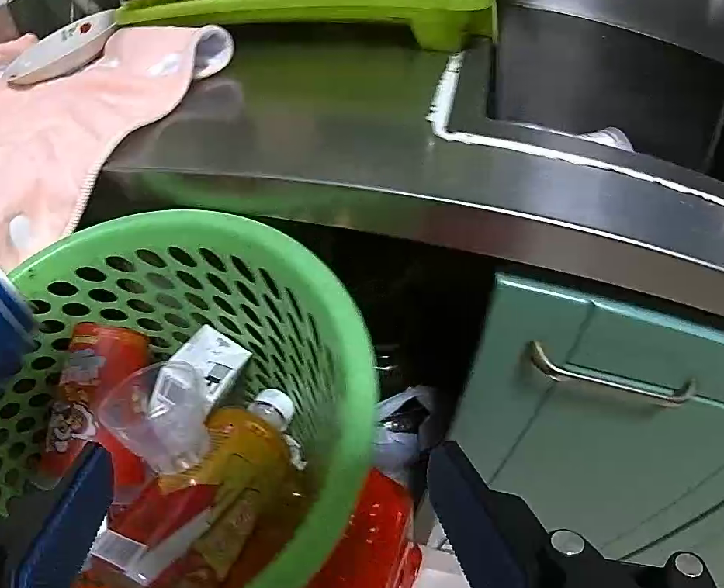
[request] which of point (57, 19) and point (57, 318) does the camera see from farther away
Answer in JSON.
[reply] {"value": "point (57, 19)"}
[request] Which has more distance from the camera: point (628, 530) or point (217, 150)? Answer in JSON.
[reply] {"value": "point (628, 530)"}
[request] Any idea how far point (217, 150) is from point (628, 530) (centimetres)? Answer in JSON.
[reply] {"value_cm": 59.7}
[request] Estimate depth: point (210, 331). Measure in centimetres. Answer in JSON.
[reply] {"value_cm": 33.8}
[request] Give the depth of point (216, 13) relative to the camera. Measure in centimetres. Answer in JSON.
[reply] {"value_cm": 39.3}
